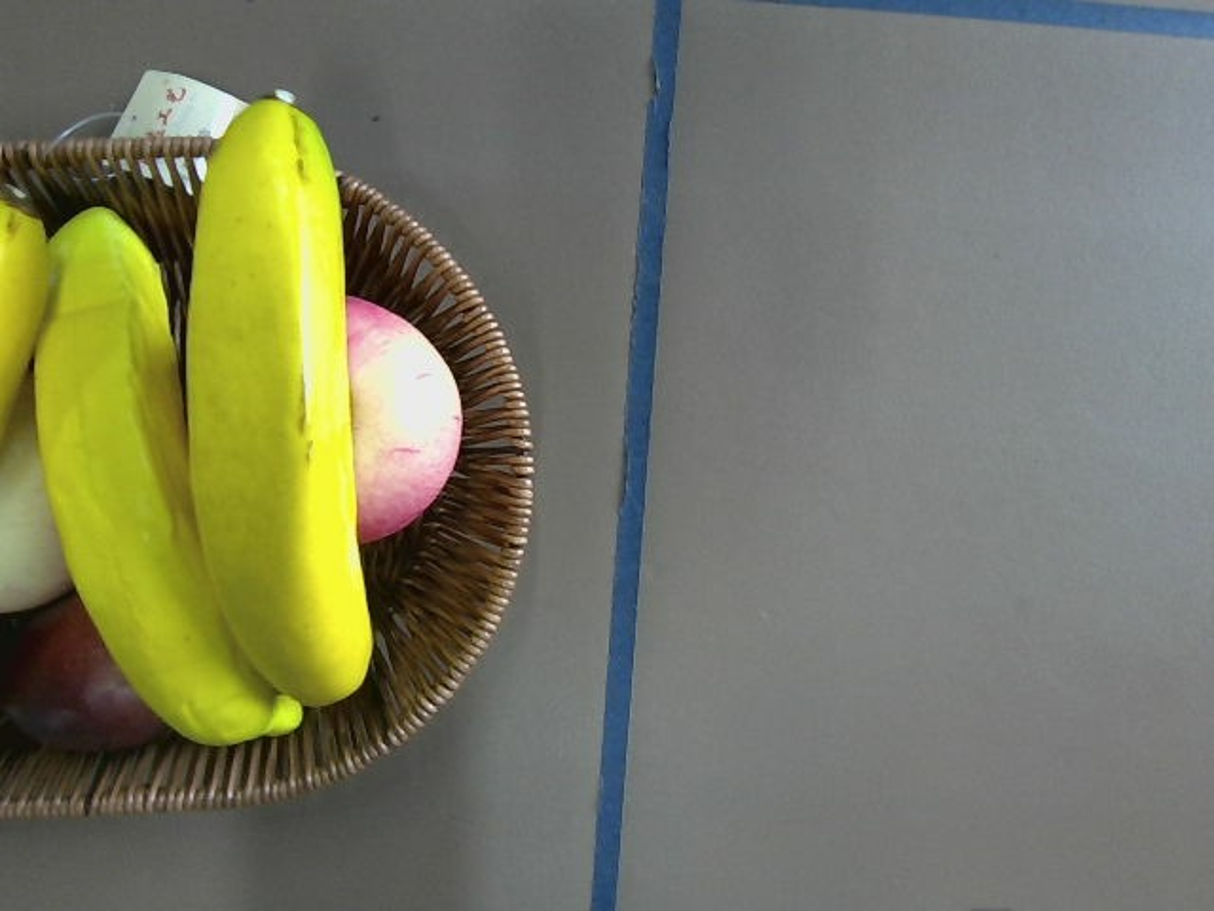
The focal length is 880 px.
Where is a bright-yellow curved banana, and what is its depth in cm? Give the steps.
Pixel: (107, 388)
Endpoints: (54, 237), (219, 744)
Apparent size = sqrt((219 - 54)**2 + (744 - 237)**2) = 533 px
Actual size ~ 16.8 cm
Depth = focal length * actual size / apparent size = 880 * 16.8 / 533 = 27.7 cm
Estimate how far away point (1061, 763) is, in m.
0.35
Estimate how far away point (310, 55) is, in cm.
33.4
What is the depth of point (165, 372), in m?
0.27
